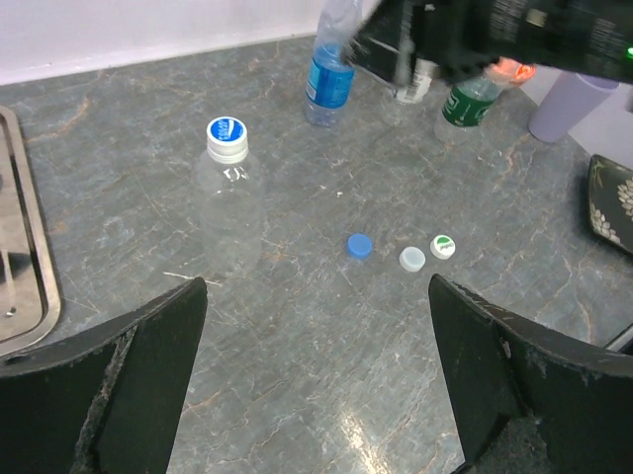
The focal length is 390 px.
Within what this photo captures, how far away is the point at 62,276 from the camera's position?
0.42 m

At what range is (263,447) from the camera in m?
0.37

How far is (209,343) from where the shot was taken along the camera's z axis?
0.41 meters

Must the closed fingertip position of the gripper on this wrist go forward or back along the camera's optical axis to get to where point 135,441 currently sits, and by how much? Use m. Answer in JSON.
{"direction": "back", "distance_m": 0.057}

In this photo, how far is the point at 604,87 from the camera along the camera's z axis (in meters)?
0.63

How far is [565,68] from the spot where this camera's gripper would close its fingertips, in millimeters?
200

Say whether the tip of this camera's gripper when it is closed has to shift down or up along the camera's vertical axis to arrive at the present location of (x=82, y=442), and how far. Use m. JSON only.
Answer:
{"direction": "down", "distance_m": 0.020}

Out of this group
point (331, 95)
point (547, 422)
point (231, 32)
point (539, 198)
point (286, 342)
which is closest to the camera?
point (547, 422)

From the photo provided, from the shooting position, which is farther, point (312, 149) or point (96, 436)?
point (312, 149)

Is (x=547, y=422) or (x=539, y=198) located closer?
(x=547, y=422)

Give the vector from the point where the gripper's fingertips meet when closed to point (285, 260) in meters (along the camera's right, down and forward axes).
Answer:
(-0.044, 0.009, 0.331)

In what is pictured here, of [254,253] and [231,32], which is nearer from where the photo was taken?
[254,253]

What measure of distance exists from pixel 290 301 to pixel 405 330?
0.14 metres

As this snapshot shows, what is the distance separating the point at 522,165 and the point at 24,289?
72.8 cm

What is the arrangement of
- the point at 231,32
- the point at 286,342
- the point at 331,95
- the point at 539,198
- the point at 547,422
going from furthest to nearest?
1. the point at 231,32
2. the point at 539,198
3. the point at 331,95
4. the point at 286,342
5. the point at 547,422

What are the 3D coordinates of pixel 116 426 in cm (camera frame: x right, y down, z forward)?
(-4.5, 4.1, 8.4)

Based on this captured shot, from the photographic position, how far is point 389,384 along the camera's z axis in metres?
0.42

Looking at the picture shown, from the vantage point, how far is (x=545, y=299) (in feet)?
1.72

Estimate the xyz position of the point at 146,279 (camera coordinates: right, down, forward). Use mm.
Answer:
(-198, 47, 434)

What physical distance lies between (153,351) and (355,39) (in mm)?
274

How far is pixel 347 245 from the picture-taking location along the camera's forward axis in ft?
1.64

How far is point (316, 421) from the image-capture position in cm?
39.2

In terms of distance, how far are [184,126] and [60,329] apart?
0.31 meters

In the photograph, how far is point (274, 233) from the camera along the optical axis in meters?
0.50

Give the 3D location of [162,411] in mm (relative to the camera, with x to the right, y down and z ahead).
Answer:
(-45, 49, 108)

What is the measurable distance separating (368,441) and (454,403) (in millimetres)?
309

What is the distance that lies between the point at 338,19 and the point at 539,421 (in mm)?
503
